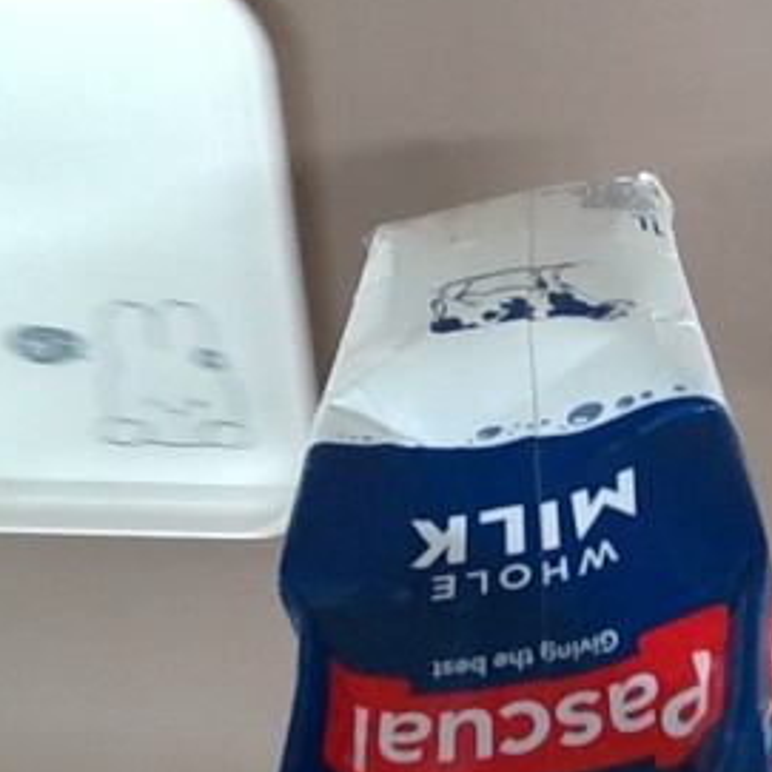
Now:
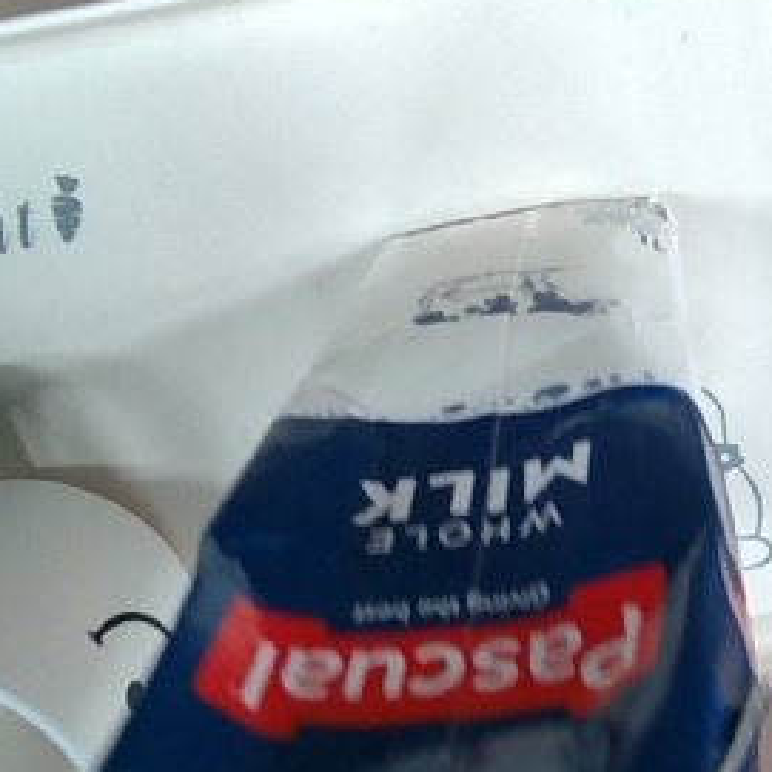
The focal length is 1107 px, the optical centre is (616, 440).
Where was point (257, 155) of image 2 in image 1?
out of view
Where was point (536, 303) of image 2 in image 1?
moved
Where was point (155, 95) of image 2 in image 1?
out of view
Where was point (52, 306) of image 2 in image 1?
out of view
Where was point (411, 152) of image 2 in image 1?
out of view
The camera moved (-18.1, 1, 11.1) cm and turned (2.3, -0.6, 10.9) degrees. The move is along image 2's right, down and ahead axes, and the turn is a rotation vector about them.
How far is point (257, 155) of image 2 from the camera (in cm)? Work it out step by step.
Same point in image 1: out of view, so can't triangulate
Depth by eye ≈ 26.7 cm
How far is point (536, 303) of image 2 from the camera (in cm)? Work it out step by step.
Same point in image 1: it moved, so can't triangulate
Depth by eye ≈ 19.7 cm
